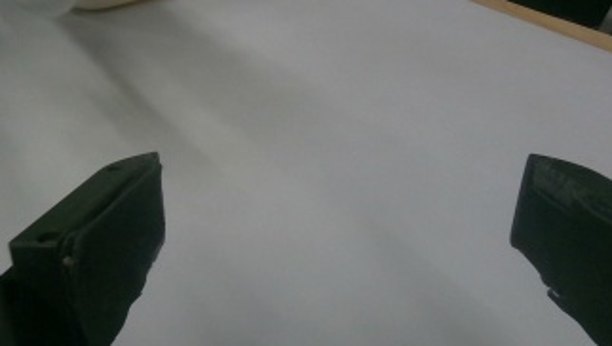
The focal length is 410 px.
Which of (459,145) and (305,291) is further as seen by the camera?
(459,145)

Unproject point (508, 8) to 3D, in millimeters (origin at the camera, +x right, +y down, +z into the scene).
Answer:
(207, -168, 416)

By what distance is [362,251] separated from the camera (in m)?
0.195

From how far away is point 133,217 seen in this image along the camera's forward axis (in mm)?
76

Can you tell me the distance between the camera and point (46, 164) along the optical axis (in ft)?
0.726

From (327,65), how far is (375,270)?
0.589ft

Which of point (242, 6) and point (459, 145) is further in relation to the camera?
point (242, 6)

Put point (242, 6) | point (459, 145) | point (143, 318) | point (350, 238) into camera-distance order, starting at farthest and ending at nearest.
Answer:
point (242, 6)
point (459, 145)
point (350, 238)
point (143, 318)

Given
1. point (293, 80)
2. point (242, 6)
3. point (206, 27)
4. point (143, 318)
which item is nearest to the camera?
point (143, 318)

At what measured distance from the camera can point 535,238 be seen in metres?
0.085

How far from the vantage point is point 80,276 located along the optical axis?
2.41 inches

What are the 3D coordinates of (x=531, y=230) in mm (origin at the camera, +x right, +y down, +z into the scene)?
(46, 12, 86)

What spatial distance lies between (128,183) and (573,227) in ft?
0.266

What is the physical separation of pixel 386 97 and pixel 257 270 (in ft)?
0.531

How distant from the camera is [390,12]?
15.50 inches

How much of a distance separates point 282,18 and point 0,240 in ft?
0.916

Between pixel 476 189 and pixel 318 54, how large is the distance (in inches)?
6.50

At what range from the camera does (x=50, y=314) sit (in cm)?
6.1

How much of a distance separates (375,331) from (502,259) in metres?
0.075

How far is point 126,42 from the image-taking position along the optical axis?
32.1cm

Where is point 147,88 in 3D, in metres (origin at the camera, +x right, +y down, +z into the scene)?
(-0.109, -0.058, 0.278)

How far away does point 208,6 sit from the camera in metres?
0.379

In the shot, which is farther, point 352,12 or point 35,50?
point 352,12
